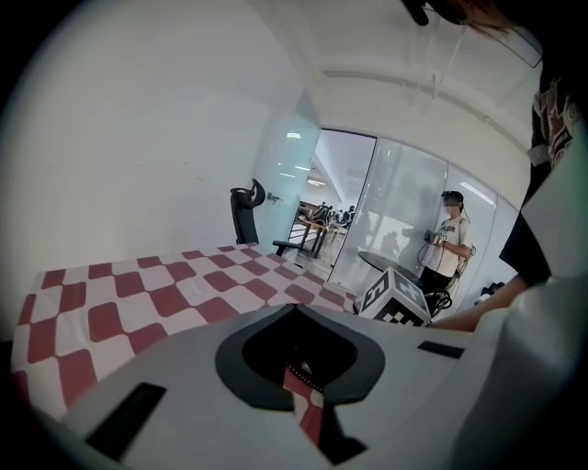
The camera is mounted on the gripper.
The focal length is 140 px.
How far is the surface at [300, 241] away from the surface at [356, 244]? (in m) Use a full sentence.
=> The estimated distance from the surface at [356, 244] to the surface at [300, 241] is 1.718 m.
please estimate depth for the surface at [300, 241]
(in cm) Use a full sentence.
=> The surface at [300, 241] is at a depth of 350.0 cm.
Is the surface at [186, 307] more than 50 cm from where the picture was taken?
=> no
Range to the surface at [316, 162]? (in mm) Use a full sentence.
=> The camera sees the surface at [316, 162] at a depth of 2392 mm.
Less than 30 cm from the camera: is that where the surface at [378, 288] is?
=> yes
